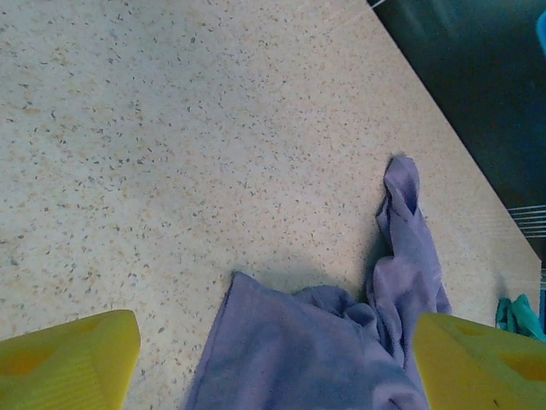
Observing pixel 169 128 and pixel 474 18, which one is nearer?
pixel 169 128

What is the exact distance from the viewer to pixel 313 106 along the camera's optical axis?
34.8 centimetres

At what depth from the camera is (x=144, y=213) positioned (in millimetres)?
228

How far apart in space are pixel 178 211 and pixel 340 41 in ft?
0.921

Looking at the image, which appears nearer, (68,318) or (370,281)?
(68,318)

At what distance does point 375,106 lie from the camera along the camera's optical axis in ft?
1.379

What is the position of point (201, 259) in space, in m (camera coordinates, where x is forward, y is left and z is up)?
(0.251, 0.052, -0.040)

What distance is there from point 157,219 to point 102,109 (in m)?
0.079

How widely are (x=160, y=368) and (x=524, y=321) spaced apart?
0.592 m

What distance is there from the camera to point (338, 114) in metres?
0.371

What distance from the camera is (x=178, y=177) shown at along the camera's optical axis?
0.809 ft

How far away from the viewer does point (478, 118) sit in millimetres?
531

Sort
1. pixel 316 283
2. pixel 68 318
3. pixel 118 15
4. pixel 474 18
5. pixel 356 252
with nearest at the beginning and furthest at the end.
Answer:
1. pixel 68 318
2. pixel 118 15
3. pixel 316 283
4. pixel 356 252
5. pixel 474 18

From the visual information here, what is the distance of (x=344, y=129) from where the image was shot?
375 mm

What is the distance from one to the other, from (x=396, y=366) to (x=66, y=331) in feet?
0.952

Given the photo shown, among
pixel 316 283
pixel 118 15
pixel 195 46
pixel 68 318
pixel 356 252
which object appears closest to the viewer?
pixel 68 318

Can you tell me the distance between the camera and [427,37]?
17.81 inches

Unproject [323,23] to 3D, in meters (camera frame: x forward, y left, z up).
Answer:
(0.372, -0.055, 0.199)

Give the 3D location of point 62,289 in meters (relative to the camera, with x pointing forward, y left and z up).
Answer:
(0.194, 0.120, -0.049)

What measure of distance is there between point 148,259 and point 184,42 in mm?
165

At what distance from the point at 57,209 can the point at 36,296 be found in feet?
0.160

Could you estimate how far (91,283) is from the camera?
0.203 metres

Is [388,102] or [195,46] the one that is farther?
[388,102]
